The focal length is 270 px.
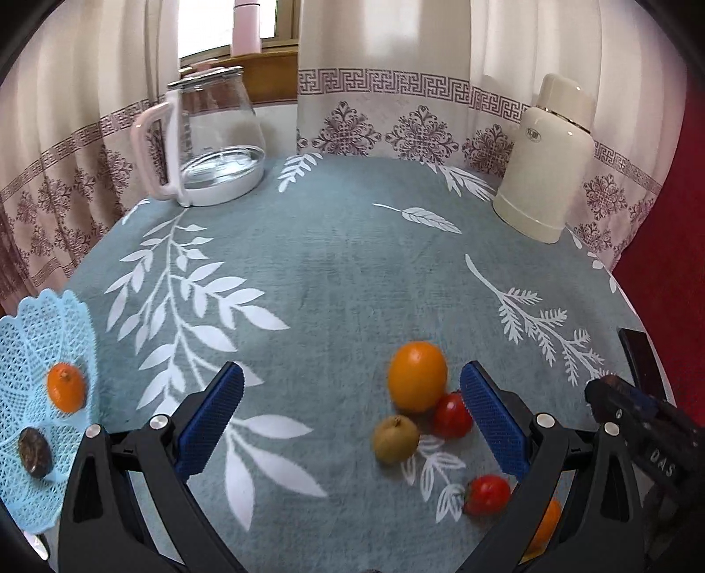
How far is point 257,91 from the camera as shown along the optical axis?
420mm

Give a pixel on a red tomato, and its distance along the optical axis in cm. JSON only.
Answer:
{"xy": [452, 415], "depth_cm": 13.6}

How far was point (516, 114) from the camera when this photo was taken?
40.2cm

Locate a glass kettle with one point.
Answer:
(207, 141)

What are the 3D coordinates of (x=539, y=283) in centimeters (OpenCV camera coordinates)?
(21.3, -0.7, 25.1)

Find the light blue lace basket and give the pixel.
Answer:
[27,353]

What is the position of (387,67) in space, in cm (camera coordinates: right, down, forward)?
(6.9, -41.3, 37.8)

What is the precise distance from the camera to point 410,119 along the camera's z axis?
1.467 ft

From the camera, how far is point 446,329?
0.205m

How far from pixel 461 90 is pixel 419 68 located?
3.49 inches

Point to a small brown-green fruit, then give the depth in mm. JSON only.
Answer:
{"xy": [395, 439], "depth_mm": 127}

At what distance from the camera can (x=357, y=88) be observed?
40.7 centimetres

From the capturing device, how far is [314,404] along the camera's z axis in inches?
6.27

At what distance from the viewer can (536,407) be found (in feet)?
0.507

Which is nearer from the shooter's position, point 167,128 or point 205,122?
point 167,128

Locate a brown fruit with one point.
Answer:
(34, 452)

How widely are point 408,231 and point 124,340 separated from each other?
0.306m

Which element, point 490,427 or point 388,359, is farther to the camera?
point 388,359

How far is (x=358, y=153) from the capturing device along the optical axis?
0.505 m

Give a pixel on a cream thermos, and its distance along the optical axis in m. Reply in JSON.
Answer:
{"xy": [549, 163], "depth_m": 0.254}

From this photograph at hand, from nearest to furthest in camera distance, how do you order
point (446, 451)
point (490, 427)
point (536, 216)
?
point (490, 427), point (446, 451), point (536, 216)

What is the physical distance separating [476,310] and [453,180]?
29.0 centimetres

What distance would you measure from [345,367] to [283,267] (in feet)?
0.369
